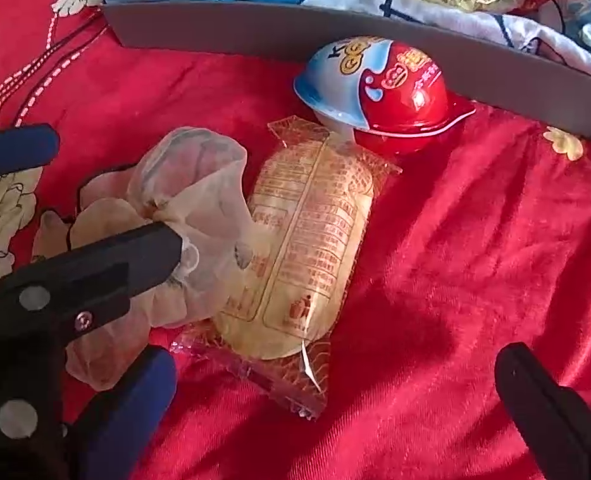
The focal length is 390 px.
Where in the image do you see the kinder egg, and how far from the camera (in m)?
(380, 92), 0.123 m

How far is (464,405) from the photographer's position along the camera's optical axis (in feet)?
0.383

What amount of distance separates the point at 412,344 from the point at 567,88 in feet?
0.395

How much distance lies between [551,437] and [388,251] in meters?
0.085

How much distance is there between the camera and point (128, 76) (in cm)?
18.5

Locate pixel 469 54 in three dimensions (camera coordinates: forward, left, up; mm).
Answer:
(129, -67, 73)

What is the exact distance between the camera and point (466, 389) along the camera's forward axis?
118 millimetres

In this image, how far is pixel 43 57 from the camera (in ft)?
0.684

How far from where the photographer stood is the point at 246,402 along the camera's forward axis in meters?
0.126

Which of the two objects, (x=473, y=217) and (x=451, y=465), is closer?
(x=451, y=465)

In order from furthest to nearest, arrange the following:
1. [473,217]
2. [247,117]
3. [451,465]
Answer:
[247,117] → [473,217] → [451,465]

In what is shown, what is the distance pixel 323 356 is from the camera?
0.414 feet

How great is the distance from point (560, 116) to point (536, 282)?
0.076 metres

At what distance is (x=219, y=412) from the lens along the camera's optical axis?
126 mm

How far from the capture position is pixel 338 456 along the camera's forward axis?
11.6cm

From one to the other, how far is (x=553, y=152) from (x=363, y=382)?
0.123 meters

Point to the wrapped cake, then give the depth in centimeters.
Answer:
[304,250], 12.4 centimeters

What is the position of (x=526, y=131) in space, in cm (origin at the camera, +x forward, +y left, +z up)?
(14.2, -9.8, 4.7)

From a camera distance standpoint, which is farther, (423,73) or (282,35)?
(282,35)
